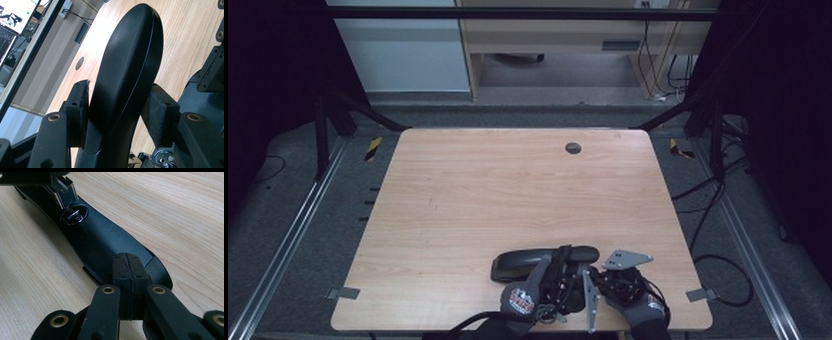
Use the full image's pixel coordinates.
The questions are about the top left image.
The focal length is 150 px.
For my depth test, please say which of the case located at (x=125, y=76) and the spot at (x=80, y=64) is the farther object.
The spot at (x=80, y=64).
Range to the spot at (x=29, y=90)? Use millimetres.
1315 millimetres.
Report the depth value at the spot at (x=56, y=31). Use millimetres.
1354 millimetres.
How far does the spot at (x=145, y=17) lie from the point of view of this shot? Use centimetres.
7 centimetres.
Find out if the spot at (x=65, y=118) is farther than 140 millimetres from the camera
No.
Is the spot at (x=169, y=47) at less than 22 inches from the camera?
Yes.
